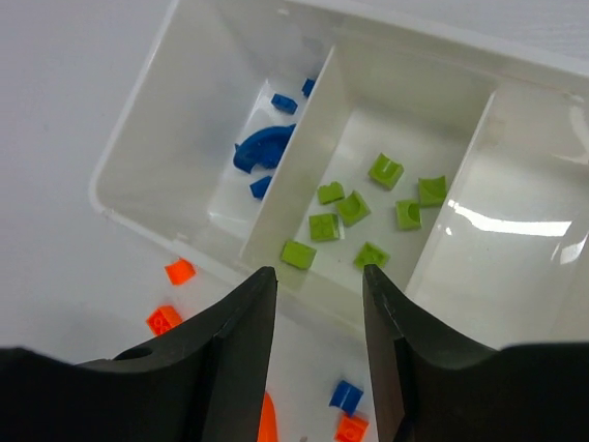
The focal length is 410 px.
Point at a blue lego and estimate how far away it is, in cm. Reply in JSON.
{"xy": [346, 396], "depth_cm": 25.2}
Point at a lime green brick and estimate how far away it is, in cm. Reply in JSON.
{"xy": [297, 255], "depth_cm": 26.1}
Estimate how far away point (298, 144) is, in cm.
22.4
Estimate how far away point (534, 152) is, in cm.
23.5
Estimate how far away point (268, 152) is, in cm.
27.4
